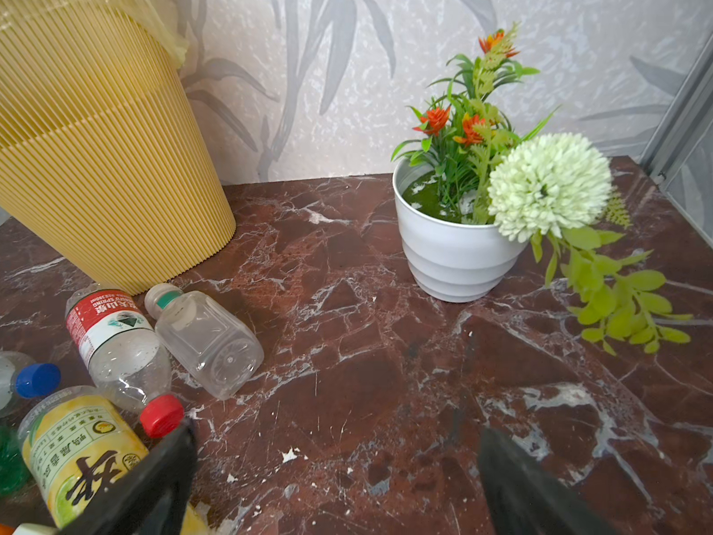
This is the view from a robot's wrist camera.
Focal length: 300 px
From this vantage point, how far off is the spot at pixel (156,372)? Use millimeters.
271
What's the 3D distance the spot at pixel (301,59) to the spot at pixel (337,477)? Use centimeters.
47.2
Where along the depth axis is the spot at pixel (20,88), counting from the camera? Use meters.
0.216
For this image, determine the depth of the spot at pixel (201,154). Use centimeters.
35.5
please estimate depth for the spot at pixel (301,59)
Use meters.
0.422
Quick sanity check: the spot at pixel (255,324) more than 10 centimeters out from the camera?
Yes
